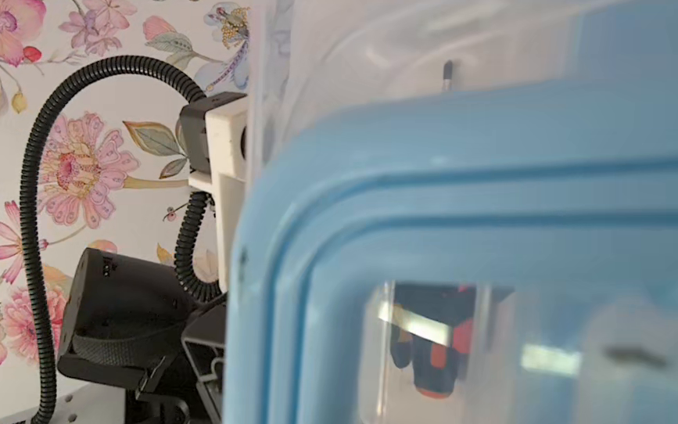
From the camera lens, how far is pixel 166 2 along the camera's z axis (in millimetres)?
697

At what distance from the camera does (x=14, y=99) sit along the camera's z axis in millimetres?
647

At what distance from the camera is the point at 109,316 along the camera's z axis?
0.867ft

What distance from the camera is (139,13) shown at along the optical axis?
68.7 centimetres

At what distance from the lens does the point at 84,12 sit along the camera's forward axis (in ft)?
2.165

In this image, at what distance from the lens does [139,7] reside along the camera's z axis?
68.5cm

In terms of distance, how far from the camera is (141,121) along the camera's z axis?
714 mm

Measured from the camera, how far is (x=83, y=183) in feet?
2.296
